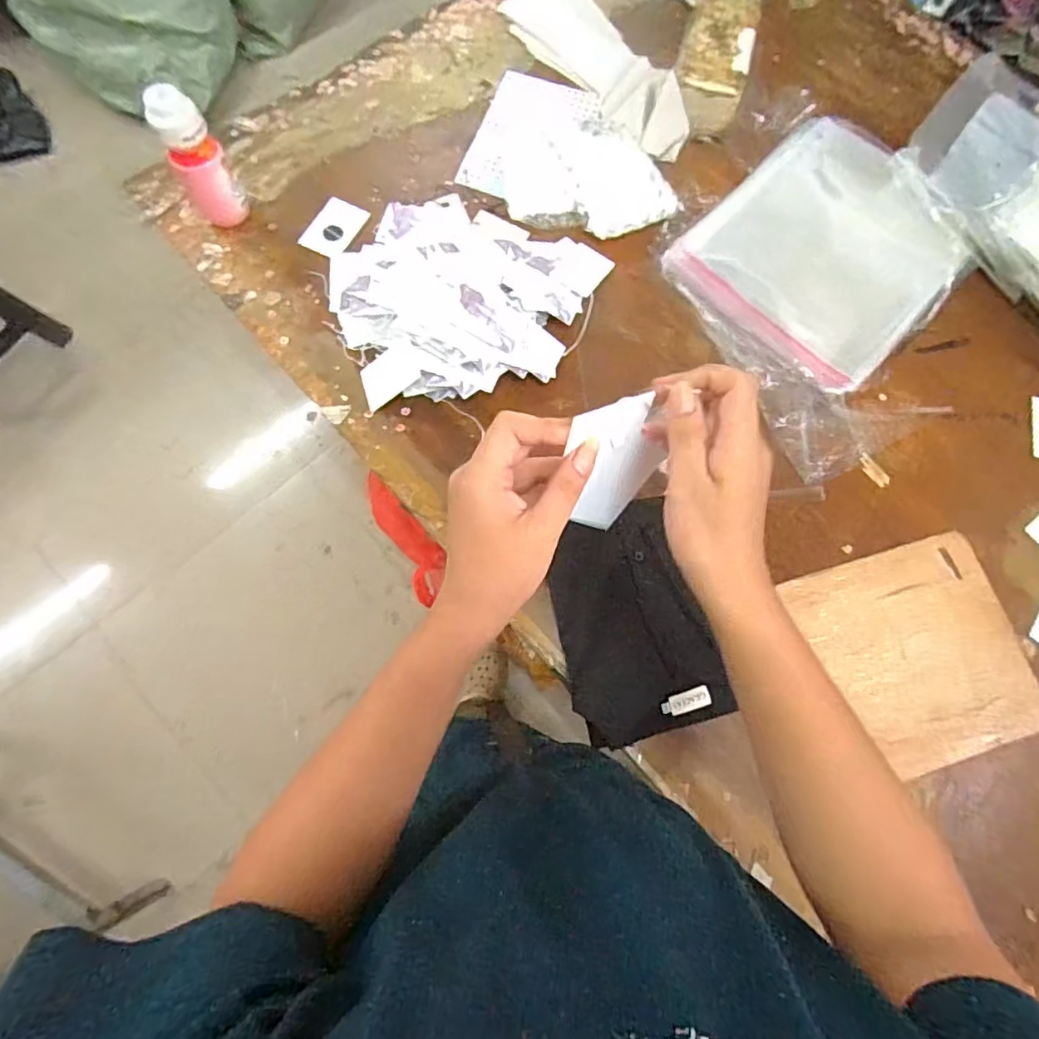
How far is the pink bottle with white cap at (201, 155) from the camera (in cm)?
71.7
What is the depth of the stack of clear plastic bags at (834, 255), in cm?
82.5
